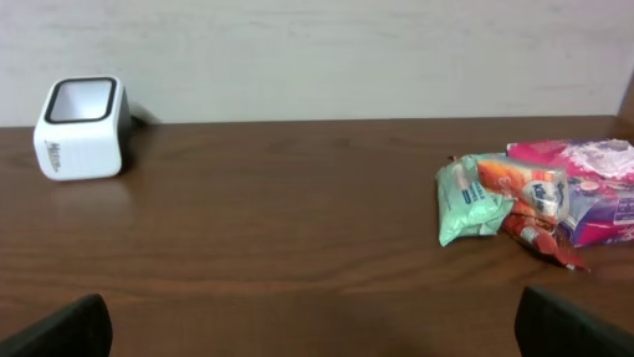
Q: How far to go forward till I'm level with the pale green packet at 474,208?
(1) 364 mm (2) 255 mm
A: (2)
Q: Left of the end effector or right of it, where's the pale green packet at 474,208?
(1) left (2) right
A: (2)
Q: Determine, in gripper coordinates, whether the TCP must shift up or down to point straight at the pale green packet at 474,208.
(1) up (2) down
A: (2)
